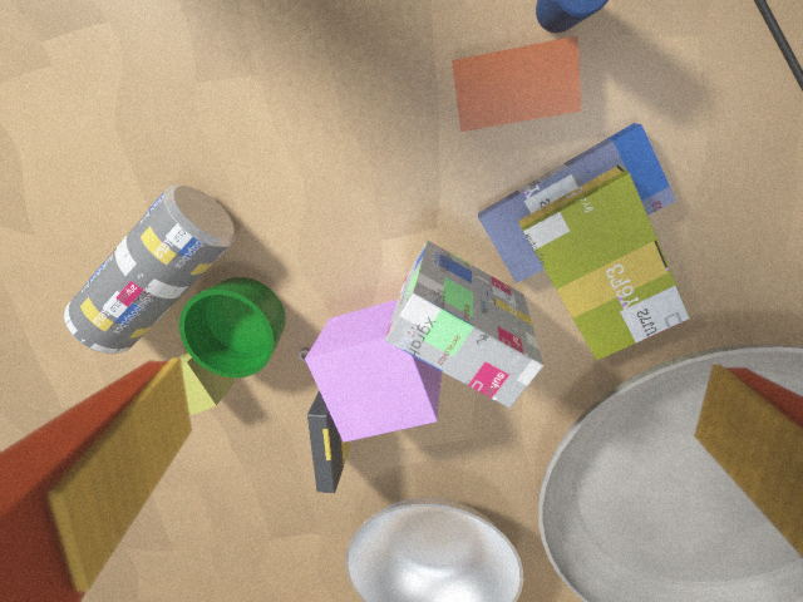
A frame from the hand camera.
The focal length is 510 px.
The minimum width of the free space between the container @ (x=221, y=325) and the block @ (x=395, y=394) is 31 mm.
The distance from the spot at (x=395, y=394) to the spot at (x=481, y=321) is 89 mm.
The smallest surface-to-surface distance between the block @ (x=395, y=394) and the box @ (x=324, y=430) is 9 mm.
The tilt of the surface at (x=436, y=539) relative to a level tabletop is 0°.
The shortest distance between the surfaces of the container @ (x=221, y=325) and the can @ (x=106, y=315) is 7 mm.
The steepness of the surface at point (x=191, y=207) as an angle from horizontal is 90°.
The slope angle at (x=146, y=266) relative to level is 2°.
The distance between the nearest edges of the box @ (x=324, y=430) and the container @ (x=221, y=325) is 44 mm.
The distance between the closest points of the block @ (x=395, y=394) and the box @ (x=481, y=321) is 10 mm.
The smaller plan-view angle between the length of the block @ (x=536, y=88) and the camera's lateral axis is 10°.
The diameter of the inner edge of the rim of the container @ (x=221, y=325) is 62 mm.
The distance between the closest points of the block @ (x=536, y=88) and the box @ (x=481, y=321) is 76 mm.
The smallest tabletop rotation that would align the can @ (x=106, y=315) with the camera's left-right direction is 43°.
